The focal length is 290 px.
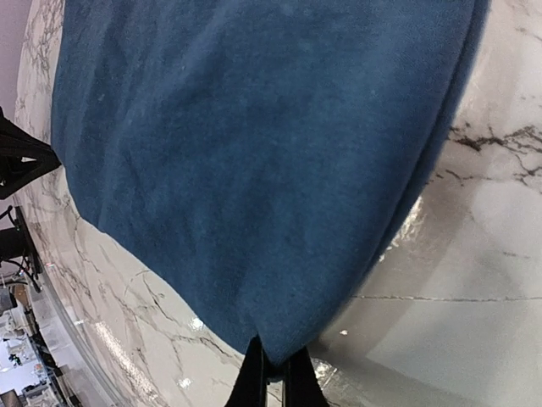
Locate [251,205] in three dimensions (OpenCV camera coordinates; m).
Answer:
(-0.004, 0.001, 0.093)

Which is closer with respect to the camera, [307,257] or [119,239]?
[307,257]

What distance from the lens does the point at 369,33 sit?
0.200 ft

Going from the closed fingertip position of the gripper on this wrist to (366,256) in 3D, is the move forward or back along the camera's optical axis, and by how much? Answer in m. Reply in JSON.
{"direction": "back", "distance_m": 0.020}

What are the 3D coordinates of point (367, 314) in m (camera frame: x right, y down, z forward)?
(0.031, 0.033, 0.079)

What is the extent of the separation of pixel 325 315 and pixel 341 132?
53 millimetres

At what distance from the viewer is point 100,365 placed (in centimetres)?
26.6

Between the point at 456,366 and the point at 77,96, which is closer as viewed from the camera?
the point at 456,366

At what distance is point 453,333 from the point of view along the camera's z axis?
6.4 centimetres

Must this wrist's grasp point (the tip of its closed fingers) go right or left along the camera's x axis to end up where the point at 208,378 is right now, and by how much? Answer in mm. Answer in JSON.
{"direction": "left", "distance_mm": 30}

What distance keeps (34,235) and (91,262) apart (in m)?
0.306

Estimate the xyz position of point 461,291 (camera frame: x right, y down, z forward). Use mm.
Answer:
(52, 23, 62)

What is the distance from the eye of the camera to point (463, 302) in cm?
6.2

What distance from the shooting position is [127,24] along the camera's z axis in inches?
4.96

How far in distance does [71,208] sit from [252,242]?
0.672 feet

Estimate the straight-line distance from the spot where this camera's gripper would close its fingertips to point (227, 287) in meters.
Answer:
0.027

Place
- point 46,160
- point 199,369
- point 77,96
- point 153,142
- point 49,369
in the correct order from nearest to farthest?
point 153,142, point 199,369, point 77,96, point 46,160, point 49,369

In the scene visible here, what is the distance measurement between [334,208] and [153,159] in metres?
0.080

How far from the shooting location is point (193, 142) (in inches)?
4.04

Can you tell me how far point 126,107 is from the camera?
134 millimetres

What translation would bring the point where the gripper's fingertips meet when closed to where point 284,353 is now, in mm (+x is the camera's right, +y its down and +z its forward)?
(5, -5, -12)

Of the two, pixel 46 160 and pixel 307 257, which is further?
pixel 46 160

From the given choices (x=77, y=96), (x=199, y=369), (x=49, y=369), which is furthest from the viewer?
(x=49, y=369)

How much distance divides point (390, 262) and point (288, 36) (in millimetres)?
69

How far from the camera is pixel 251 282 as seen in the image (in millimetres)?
96

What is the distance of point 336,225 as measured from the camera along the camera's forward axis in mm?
74

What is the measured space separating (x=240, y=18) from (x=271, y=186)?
0.179ft
